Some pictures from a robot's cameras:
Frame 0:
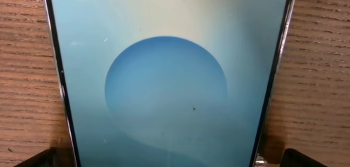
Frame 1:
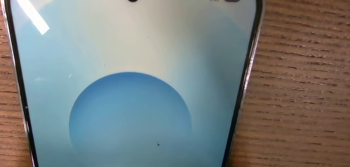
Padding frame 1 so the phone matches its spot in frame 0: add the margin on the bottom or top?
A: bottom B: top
A
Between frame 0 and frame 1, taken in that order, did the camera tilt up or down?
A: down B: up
B
